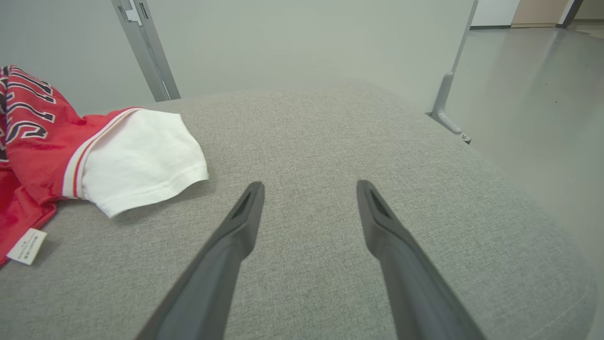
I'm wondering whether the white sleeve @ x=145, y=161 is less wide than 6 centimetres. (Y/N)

N

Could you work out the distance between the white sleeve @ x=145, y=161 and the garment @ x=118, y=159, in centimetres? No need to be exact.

2 centimetres

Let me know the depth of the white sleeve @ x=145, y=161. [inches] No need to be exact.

8 inches

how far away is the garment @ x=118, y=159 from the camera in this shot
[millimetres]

208 millimetres

